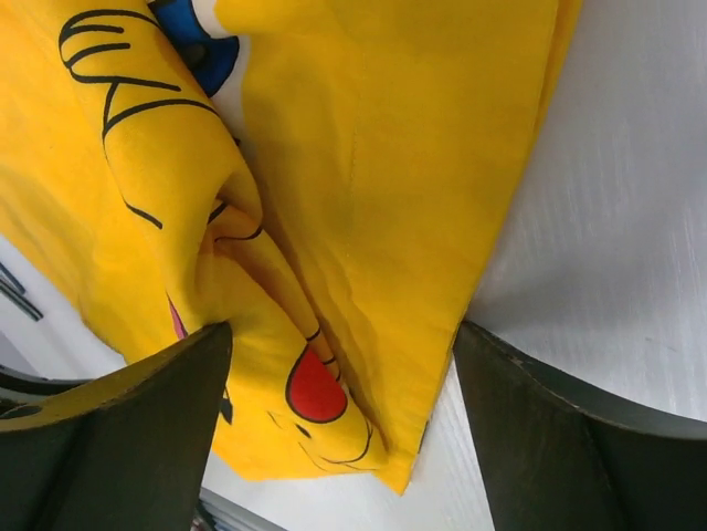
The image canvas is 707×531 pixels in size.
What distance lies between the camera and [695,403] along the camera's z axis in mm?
113

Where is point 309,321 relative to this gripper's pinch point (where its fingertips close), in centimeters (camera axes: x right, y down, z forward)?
(-1.3, 0.0, 1.5)

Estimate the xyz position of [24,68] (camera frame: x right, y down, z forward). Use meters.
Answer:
(-0.147, -0.090, 0.192)

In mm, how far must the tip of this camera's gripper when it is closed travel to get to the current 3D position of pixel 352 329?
20

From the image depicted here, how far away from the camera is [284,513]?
1.214ft

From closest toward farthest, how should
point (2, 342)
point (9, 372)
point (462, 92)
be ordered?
point (462, 92) → point (9, 372) → point (2, 342)

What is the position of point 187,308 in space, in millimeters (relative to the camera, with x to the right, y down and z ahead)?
(-50, 12, 131)

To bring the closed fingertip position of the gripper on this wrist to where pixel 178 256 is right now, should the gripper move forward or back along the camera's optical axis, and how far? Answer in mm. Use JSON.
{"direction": "back", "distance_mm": 26}

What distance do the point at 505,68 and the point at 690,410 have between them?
0.336 feet

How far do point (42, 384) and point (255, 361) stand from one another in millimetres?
265

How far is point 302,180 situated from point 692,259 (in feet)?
0.348

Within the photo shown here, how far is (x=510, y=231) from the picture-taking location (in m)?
0.115

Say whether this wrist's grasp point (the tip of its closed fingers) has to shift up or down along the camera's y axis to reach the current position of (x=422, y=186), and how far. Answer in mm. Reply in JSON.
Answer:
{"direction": "up", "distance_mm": 43}

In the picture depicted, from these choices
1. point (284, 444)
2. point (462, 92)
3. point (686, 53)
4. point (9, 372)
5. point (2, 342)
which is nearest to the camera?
point (686, 53)

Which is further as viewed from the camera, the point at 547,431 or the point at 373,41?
the point at 373,41

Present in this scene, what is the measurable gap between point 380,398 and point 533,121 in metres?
0.127

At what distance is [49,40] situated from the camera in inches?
5.02

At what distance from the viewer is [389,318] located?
0.509ft

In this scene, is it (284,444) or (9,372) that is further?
(9,372)

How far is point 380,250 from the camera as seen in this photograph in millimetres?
139

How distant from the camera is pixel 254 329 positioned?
144 millimetres

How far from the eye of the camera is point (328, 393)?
166 millimetres

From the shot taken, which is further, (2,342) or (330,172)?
(2,342)

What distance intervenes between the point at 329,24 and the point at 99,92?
0.065 metres

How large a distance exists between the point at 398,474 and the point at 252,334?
0.120 m

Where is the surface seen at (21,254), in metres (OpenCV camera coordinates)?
(-0.289, -0.012, 0.373)

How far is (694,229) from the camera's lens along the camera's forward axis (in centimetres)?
9.2
